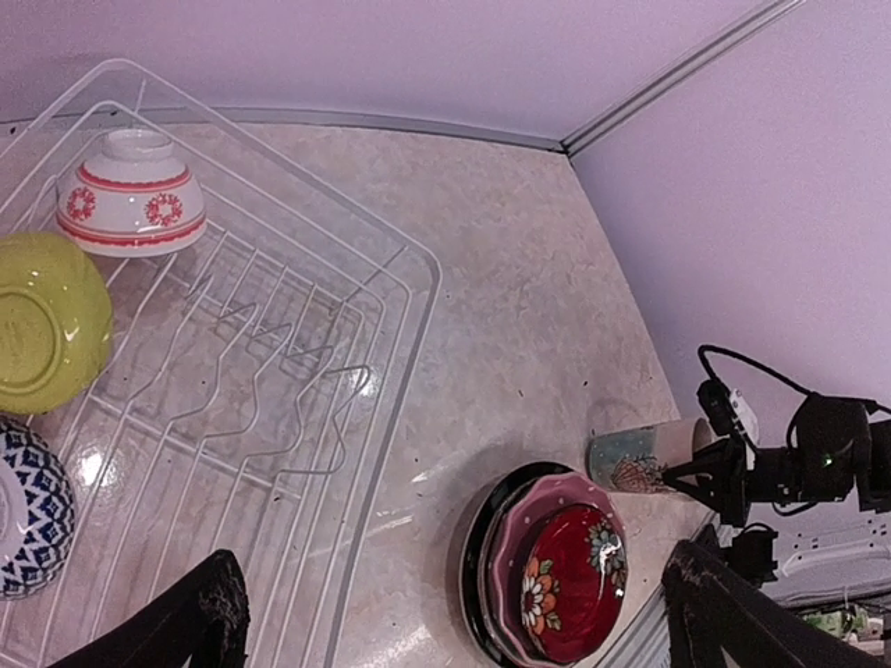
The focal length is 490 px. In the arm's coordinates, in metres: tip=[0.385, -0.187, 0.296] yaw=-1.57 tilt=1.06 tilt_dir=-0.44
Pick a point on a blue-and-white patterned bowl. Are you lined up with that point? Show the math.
Blue-and-white patterned bowl: pixel (35, 487)
Going straight down, the gripper lands at: (209, 552)
Error right in the picture ≈ -0.121 m
Error up in the picture ≈ 0.018 m
Picture right, in the arm's axes = (cos(yaw), sin(yaw)) = (cos(-1.57), sin(-1.57)) = (0.001, -1.000)
Picture up, in the arm's axes = (-sin(yaw), cos(yaw)) = (1.000, 0.001)
Move = error right · picture right + error up · picture up = -0.121 · (0.001, -1.000) + 0.018 · (1.000, 0.001) = (0.018, 0.121) m
New position = tip + move = (0.385, -0.187) + (0.018, 0.121) = (0.403, -0.066) m
Distance to move = √(0.018² + 0.121²) = 0.122 m
Lined up (within 0.02 m)? 0.122 ≥ 0.02, so no
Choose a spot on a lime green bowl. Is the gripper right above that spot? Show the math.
Lime green bowl: pixel (53, 295)
Going straight down, the gripper lands at: (209, 552)
Error right in the picture ≈ -0.129 m
Error up in the picture ≈ 0.115 m
Picture right, in the arm's axes = (cos(yaw), sin(yaw)) = (cos(-1.57), sin(-1.57)) = (0.001, -1.000)
Picture up, in the arm's axes = (-sin(yaw), cos(yaw)) = (1.000, 0.001)
Move = error right · picture right + error up · picture up = -0.129 · (0.001, -1.000) + 0.115 · (1.000, 0.001) = (0.115, 0.129) m
New position = tip + move = (0.385, -0.187) + (0.115, 0.129) = (0.500, -0.058) m
Distance to move = √(0.115² + 0.129²) = 0.173 m
Lined up (within 0.02 m)? 0.173 ≥ 0.02, so no
